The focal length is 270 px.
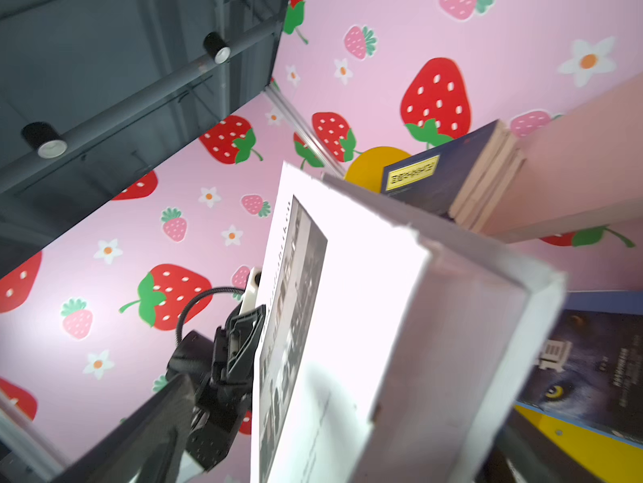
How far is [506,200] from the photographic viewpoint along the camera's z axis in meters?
0.26

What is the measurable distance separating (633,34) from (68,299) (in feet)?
3.83

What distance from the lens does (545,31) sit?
394 millimetres

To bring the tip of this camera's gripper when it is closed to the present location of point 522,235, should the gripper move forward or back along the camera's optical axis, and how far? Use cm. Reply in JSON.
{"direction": "forward", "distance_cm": 11.8}

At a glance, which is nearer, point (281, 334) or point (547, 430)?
point (281, 334)

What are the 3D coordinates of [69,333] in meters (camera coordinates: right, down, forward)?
(-0.626, 0.211, 0.683)

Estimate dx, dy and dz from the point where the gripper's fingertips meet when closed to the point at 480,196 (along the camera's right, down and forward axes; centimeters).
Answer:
(15.6, -9.0, 16.5)

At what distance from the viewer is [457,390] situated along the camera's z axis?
66 mm

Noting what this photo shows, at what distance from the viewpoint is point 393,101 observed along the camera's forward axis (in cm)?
65.5

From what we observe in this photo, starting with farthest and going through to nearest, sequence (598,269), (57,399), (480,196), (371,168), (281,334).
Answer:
(57,399)
(598,269)
(371,168)
(480,196)
(281,334)

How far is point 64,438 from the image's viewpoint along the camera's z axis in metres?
0.65

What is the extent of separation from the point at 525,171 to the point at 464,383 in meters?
0.29

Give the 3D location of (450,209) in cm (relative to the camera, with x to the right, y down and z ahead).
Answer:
(12.0, -2.8, 24.7)

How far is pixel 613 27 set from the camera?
0.35 meters

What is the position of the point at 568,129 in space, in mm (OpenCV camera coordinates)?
(253, -108, 270)

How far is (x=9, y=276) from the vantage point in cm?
66.5

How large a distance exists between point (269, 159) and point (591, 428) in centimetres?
90.2

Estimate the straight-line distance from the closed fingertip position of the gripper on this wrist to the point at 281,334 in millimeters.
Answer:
79

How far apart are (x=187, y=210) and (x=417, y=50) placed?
0.71 metres

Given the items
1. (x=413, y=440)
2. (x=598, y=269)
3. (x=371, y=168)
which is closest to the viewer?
(x=413, y=440)

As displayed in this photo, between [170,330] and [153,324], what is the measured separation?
0.146ft

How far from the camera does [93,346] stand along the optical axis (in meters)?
0.69

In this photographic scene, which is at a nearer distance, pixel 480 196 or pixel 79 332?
pixel 480 196

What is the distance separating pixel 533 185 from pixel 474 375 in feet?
0.81

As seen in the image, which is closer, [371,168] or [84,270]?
[371,168]

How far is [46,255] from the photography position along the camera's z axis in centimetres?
69.2

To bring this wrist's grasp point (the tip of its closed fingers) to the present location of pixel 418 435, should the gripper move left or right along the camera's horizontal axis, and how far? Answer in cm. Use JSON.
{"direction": "right", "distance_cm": 2.4}
